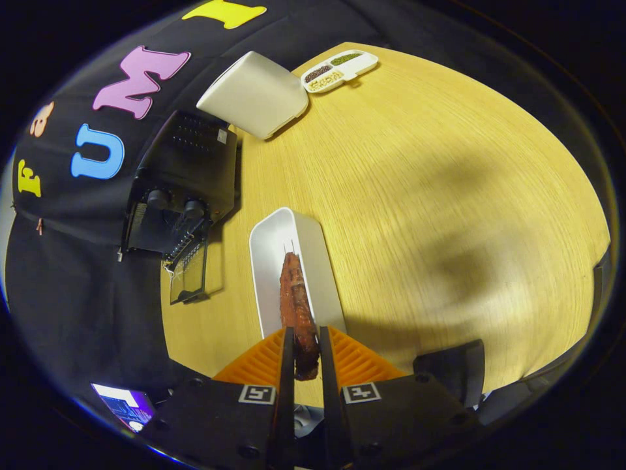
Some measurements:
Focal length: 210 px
Give the depth of the wooden table at pixel column 435, row 195 relative to the camera.
A: 0.166 m B: 0.490 m C: 0.285 m
Answer: A
The wooden table at pixel column 435, row 195 from the white box-shaped container at pixel column 253, row 94, distance?
A: 0.281 m B: 0.167 m
Answer: A
Is the black toaster oven at pixel column 184, row 189 less than 0.6 m from the camera?
A: Yes B: No
Answer: A
For this photo, is the surface at column 272, row 331 or the white box-shaped container at pixel column 253, row 94 closer to the camera?
A: the surface at column 272, row 331 B: the white box-shaped container at pixel column 253, row 94
Answer: A
Quick one: depth of the surface at column 460, row 331?
A: 0.086 m B: 0.124 m
Answer: B
